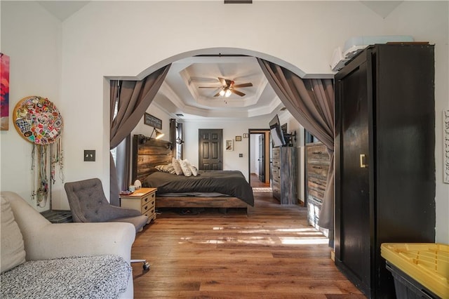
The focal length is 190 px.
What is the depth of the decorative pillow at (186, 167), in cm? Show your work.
Edges: (183, 159), (187, 176)
Real span ≈ 37.5 cm
Span in the image = √((187 − 183)² + (176 − 159)²) = 17 px
Distance from the camera = focal length × real span / span in the image = 190 × 37.5 / 17 = 419.1 cm
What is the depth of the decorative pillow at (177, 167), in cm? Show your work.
Edges: (174, 157), (179, 175)
Real span ≈ 40.3 cm
Span in the image = √((179 − 174)² + (175 − 157)²) = 19 px
Distance from the camera = focal length × real span / span in the image = 190 × 40.3 / 19 = 403.0 cm
